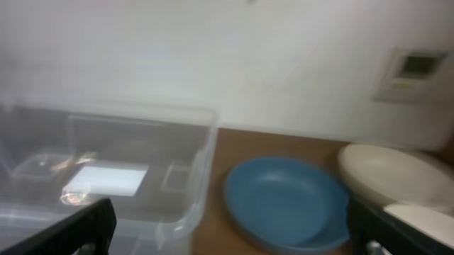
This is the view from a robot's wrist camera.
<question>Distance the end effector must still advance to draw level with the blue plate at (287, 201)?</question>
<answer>~0.245 meters</answer>
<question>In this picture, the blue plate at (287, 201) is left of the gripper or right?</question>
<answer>right</answer>
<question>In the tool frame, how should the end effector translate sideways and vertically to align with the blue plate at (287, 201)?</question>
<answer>right: 0.110 meters, down: 0.219 meters</answer>
